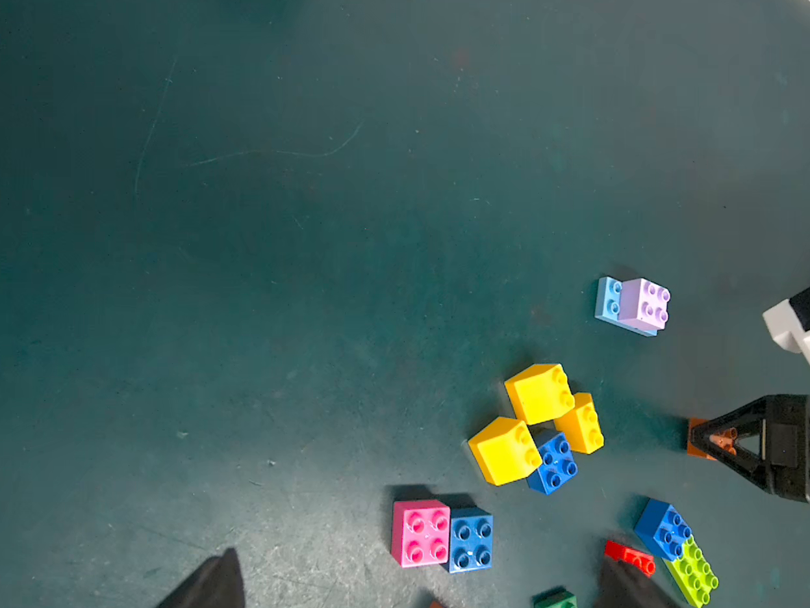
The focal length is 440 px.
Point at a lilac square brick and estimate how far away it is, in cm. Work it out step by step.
Location: (645, 298)
Endpoints: (641, 329), (647, 280)
Apparent span = √((647 - 641)² + (329 - 280)²) = 49 px
True span ≈ 3.7 cm
Depth = focal length × true span / apparent span = 440 × 3.7 / 49 = 33.2 cm
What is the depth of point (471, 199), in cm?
31.1
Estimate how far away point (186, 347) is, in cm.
23.4
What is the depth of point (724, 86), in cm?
44.3
